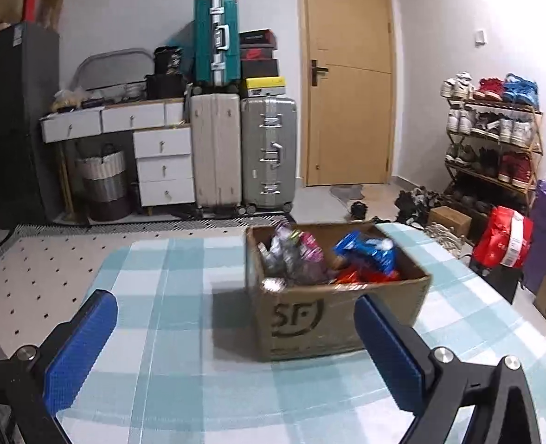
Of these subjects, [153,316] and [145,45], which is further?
[145,45]

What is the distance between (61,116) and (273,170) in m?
1.611

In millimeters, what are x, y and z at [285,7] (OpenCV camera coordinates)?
(180, -1868, 1995)

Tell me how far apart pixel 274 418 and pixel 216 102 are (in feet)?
6.214

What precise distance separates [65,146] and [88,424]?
84.36 inches

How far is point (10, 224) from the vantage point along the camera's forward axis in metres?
1.565

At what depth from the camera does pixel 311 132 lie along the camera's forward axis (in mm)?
2562

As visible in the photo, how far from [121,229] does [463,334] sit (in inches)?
82.48

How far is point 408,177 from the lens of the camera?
9.017ft

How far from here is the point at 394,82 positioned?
255.5cm

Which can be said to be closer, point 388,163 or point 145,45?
point 145,45

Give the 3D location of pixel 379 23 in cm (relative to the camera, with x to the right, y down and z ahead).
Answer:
(116.5, -198.1, 226.5)

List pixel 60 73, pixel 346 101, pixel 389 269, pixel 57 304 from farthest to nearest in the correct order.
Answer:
pixel 346 101, pixel 60 73, pixel 57 304, pixel 389 269

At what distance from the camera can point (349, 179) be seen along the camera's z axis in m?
2.875

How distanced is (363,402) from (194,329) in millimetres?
281

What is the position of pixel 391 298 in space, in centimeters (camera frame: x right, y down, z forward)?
(16.2, 10.2, 35.2)

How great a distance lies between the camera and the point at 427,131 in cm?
236.4

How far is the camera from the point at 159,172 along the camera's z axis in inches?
75.74

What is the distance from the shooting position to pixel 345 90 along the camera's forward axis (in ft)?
8.140

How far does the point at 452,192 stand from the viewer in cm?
194.8

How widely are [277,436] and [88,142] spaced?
2232 millimetres

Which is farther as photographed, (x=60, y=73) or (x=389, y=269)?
(x=60, y=73)

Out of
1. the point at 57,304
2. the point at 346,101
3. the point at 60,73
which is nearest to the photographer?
the point at 57,304
